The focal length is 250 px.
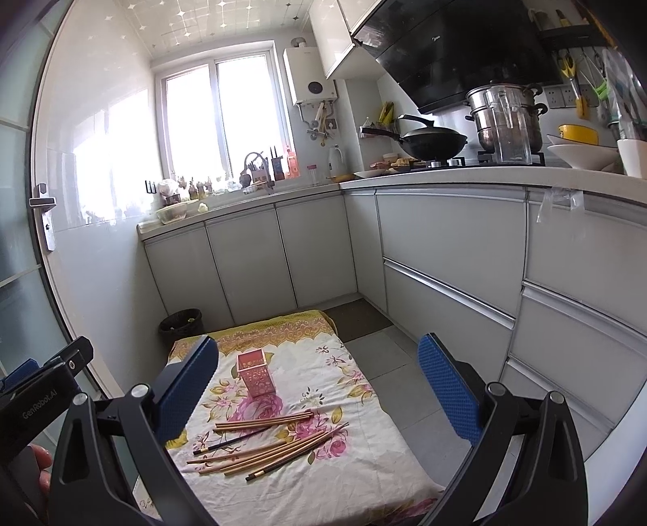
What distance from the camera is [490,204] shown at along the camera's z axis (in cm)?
49.6

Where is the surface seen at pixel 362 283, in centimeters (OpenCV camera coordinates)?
(26.4, 9.3, 150.6)

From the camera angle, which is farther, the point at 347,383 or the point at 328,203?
the point at 328,203

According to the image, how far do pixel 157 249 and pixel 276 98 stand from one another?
1.531 m

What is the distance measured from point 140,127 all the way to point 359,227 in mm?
1654

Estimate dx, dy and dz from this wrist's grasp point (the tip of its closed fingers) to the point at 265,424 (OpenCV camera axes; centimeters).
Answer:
(-12.4, 32.3, 35.2)

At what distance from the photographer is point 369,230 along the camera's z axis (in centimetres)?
122.8

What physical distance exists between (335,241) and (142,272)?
3.716ft

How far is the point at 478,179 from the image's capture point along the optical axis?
0.487m

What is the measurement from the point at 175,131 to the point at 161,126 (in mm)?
145

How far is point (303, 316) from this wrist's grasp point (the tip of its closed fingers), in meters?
0.839

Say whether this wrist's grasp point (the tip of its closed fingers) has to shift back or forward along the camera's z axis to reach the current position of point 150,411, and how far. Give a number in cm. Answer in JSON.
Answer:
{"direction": "back", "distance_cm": 6.9}

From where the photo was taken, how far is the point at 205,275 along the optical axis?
132.1cm

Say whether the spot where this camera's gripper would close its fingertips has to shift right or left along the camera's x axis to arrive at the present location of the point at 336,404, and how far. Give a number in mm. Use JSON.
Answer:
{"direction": "right", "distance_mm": 38}

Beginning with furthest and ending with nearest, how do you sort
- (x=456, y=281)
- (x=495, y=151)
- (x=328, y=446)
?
(x=456, y=281)
(x=495, y=151)
(x=328, y=446)

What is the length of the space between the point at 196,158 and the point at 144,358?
156.6 centimetres

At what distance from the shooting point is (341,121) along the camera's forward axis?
1.724 meters

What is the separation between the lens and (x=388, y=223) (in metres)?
1.034

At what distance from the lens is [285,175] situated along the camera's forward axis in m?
1.849

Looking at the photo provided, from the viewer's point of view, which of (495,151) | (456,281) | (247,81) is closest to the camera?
(495,151)

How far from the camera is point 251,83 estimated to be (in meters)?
1.657

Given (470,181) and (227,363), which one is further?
(227,363)

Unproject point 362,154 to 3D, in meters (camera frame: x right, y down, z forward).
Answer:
(0.303, -0.800, 1.620)

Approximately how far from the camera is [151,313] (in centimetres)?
109.2

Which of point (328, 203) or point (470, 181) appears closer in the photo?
point (470, 181)

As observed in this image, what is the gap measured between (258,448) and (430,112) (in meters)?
1.617

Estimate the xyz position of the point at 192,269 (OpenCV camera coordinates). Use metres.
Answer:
(-0.721, 0.011, 1.290)
